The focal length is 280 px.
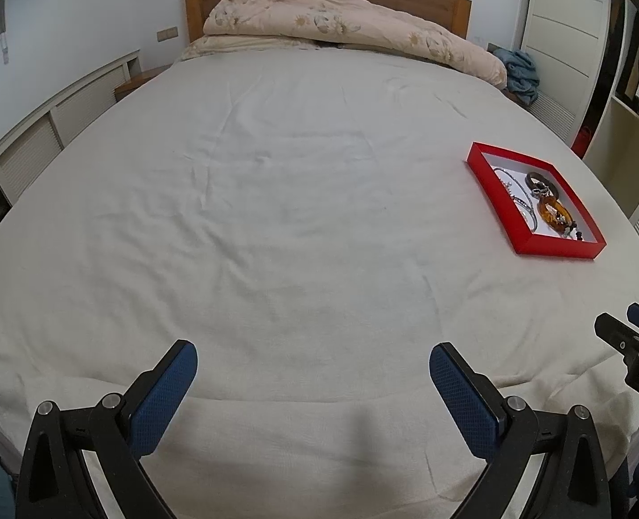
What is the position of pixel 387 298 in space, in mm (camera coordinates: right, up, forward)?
(59, -34, 231)

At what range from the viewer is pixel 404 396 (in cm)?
17.8

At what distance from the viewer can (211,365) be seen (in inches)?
7.37

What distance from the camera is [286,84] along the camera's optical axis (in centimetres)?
60.3

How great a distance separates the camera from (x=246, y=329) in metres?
0.208

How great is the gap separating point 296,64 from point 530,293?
37.25 inches

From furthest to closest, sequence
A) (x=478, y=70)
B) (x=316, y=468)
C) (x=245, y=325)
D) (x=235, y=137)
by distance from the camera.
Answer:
1. (x=478, y=70)
2. (x=235, y=137)
3. (x=245, y=325)
4. (x=316, y=468)

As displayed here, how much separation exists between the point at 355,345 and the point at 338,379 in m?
0.030

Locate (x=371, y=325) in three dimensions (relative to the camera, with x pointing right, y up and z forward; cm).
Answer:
(4.2, -5.3, 21.5)

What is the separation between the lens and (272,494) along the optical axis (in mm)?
129

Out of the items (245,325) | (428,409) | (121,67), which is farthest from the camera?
(121,67)

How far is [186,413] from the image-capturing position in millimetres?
160

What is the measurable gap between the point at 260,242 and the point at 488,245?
0.835 ft

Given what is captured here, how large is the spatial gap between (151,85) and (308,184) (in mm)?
976

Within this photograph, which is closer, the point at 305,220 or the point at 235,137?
the point at 305,220

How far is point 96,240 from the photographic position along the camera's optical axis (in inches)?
10.28

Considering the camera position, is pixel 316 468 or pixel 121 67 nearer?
pixel 316 468

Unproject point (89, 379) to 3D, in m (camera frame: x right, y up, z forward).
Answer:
(-0.203, -0.106, 0.162)

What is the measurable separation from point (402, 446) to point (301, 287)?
0.154 metres

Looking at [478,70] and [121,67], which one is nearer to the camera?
[478,70]

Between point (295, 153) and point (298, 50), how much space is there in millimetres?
1027

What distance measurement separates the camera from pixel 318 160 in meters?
0.361

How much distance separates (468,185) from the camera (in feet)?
1.148
